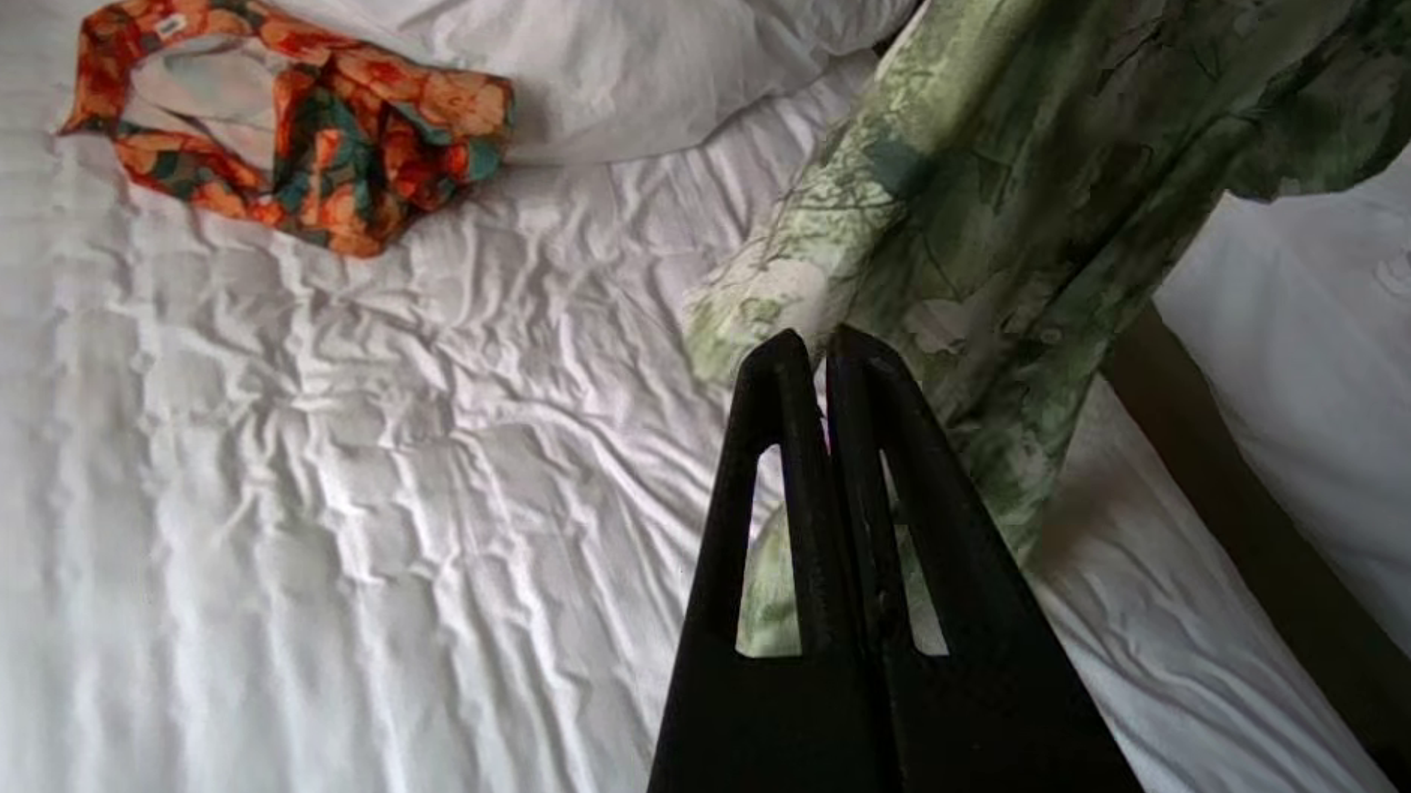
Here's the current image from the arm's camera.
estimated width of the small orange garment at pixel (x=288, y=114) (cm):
21.1
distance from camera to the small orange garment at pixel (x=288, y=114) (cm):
91.9
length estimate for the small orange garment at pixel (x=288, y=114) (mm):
431
